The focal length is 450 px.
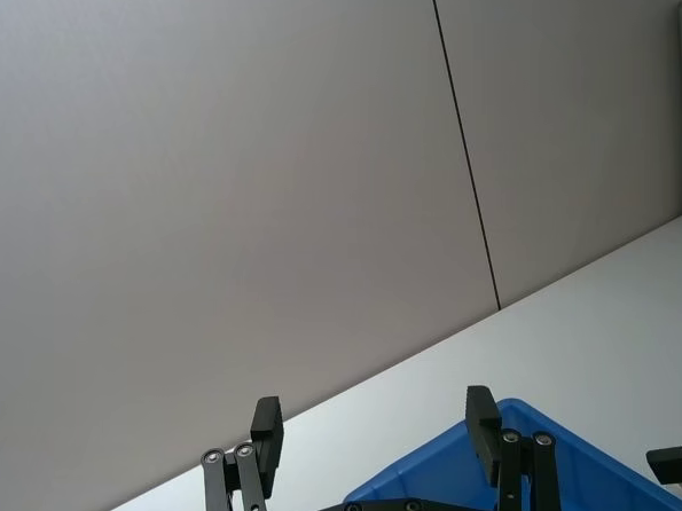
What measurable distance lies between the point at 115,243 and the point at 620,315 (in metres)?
0.619

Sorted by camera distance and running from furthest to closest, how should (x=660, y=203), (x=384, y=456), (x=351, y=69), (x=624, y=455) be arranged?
1. (x=660, y=203)
2. (x=351, y=69)
3. (x=384, y=456)
4. (x=624, y=455)

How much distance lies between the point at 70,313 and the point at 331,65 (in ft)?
1.312

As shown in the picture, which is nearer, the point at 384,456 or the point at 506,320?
the point at 384,456

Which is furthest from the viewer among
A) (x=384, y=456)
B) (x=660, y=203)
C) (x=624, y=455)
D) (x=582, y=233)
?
(x=660, y=203)

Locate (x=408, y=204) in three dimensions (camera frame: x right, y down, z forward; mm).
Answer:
(90, -68, 603)

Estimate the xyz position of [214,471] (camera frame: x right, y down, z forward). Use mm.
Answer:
(-42, 72, 150)

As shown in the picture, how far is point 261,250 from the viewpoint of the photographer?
21.29 inches

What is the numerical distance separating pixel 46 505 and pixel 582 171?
84.0 cm

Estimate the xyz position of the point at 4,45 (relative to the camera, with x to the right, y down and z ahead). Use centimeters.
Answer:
(-31.2, -19.5, 42.0)

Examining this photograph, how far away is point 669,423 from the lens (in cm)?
40.4

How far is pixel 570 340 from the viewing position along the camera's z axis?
560 mm

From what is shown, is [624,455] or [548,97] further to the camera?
[548,97]

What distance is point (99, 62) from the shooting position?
1.472 ft

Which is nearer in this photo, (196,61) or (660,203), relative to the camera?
(196,61)

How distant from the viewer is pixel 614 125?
0.707m

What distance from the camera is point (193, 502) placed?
489 mm

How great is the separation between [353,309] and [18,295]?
371 millimetres

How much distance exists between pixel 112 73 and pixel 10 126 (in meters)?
0.106

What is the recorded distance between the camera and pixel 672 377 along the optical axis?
454mm

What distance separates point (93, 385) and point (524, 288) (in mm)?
604

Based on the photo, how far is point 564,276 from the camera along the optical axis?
2.389ft

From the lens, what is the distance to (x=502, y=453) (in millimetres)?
148
